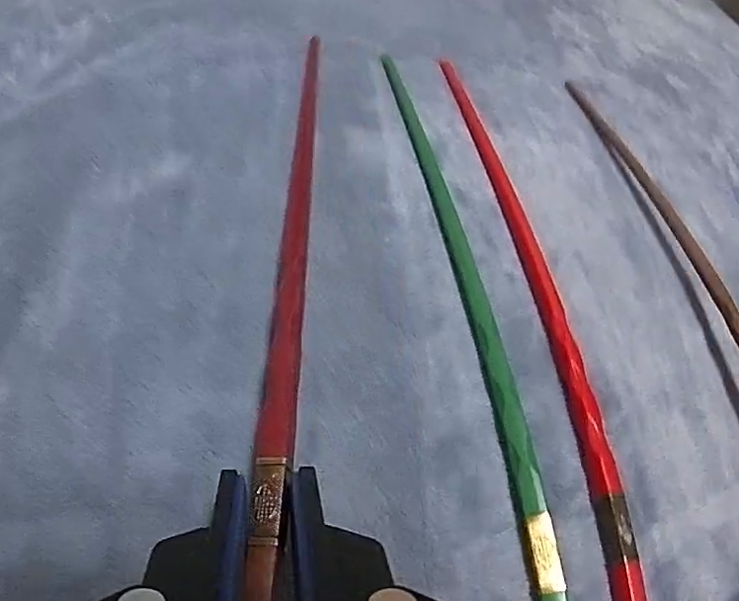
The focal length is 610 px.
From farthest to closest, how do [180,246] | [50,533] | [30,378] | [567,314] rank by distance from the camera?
[567,314] > [180,246] > [30,378] > [50,533]

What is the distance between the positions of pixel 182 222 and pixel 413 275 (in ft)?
0.240

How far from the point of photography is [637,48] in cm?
35.3

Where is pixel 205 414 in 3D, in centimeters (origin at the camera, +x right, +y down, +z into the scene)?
(-4.1, 2.9, 14.6)

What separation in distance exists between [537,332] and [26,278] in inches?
6.14

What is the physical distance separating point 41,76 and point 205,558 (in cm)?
21.3

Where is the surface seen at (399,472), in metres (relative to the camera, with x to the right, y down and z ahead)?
(0.008, 0.043, 0.150)

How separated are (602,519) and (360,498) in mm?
70

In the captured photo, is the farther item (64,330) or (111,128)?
(111,128)

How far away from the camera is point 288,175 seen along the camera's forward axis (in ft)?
0.662

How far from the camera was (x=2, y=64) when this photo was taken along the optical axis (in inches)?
8.32

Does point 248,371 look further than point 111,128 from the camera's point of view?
No

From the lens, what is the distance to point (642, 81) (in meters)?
0.320

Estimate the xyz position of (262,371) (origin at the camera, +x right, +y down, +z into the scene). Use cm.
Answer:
(-2.8, 1.9, 15.7)

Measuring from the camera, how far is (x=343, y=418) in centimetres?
15.5

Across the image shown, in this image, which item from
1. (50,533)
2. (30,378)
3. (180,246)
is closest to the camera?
(50,533)

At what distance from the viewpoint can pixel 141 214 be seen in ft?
0.583

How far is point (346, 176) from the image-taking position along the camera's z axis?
20.8 centimetres

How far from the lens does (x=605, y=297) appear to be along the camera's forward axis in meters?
0.205

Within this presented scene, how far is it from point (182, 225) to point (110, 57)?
105mm

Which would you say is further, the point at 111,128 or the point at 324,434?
the point at 111,128

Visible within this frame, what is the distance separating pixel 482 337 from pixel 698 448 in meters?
0.086

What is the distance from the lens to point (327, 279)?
18.0 centimetres
